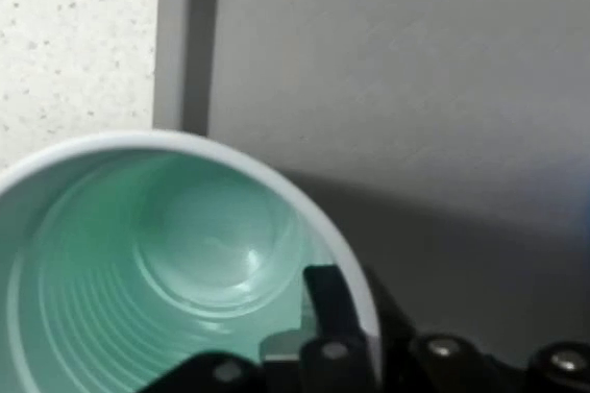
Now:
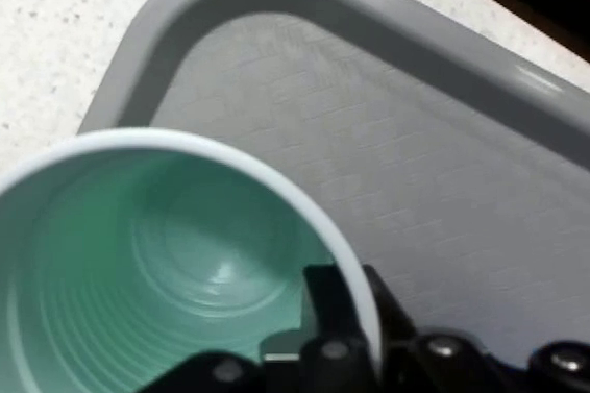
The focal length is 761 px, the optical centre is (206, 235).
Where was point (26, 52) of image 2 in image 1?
[81, 41]
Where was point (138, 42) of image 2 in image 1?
out of view
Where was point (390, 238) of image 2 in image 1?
[476, 66]
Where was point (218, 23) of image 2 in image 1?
out of view
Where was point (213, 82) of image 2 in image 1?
out of view
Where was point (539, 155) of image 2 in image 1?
out of view
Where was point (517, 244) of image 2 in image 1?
out of view
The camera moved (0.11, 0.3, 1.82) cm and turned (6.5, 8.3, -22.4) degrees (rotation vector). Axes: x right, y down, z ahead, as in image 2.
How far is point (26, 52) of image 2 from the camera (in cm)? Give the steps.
Match in image 1: (81, 41)
Lens distortion: small
Corrected for the turn = (81, 41) rotated by (-6.5, -8.3, 22.4) degrees = (40, 71)
Shift in y = 71 - 52 = 19 px
Pixels from centre = 71 - 235 = -164 px
Depth = (focal length × move down - pixels from centre × move ahead) / shift = (761 × 0.3 - (-164) × 1.82) / 19 = (228.3 - (-298.48)) / 19 = 526.78 / 19 = 27.7 cm
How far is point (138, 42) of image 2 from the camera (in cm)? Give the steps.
Match in image 1: out of view, so can't triangulate
Depth by eye ≈ 26.4 cm
